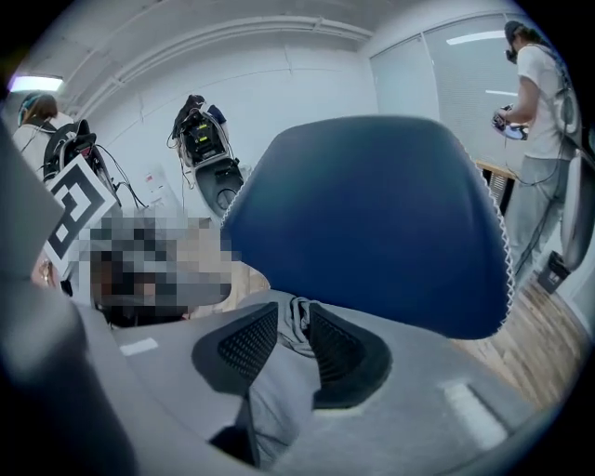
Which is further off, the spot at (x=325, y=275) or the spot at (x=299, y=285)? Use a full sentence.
Comparing the spot at (x=299, y=285) and the spot at (x=325, y=275), the more distant object is the spot at (x=299, y=285).

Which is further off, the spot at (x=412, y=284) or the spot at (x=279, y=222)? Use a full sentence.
Comparing the spot at (x=279, y=222) and the spot at (x=412, y=284), the more distant object is the spot at (x=279, y=222).

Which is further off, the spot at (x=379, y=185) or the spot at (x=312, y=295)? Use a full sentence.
Comparing the spot at (x=312, y=295) and the spot at (x=379, y=185), the more distant object is the spot at (x=312, y=295).

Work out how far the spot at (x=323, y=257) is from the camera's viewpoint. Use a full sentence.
The distance between the lens and the spot at (x=323, y=257) is 20.9 cm.

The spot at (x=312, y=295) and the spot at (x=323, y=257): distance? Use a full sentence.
Measured in 3D, the distance from the spot at (x=312, y=295) to the spot at (x=323, y=257) is 9.5 cm.

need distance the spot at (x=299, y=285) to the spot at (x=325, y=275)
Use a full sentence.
The segment joining the spot at (x=299, y=285) and the spot at (x=325, y=275) has a length of 7.2 cm.

